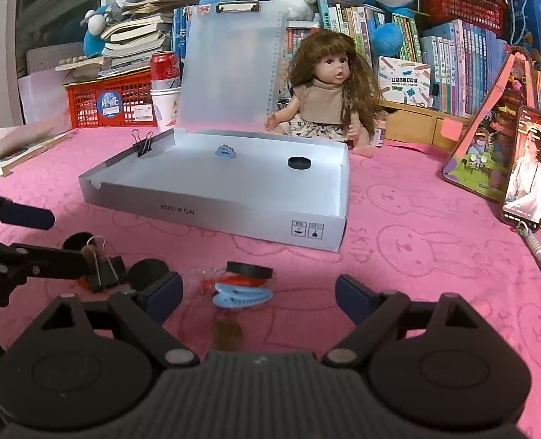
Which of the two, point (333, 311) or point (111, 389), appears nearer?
point (111, 389)

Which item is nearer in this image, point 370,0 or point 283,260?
point 283,260

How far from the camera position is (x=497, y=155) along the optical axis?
31.6 centimetres

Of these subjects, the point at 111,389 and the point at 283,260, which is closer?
the point at 111,389

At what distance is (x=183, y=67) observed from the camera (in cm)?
54.2

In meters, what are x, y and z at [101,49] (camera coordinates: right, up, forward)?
(-0.489, 0.492, 0.583)

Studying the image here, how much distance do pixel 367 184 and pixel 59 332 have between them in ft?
1.212

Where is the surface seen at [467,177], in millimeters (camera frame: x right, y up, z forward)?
(315, 64, 360)

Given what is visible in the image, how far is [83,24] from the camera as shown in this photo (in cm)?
49.9

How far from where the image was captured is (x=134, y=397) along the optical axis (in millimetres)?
41

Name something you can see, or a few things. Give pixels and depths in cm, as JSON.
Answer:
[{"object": "blue hair clip", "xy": [242, 297], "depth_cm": 17.7}, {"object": "black binder clip", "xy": [106, 270], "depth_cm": 18.5}, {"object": "brown coin", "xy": [227, 334], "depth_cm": 16.4}, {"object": "pink picture stand", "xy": [489, 147], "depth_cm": 32.3}, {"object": "black disc", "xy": [299, 163], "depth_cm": 38.9}, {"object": "doll", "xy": [325, 91], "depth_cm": 46.7}]

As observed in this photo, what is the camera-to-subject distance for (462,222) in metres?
0.285

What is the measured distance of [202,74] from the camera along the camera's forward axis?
531mm

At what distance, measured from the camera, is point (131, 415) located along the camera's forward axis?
3.6cm

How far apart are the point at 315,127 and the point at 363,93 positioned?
0.115 m

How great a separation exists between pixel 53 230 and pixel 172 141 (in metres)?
0.277

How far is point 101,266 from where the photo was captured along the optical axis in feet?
0.604

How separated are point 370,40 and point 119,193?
1.919ft
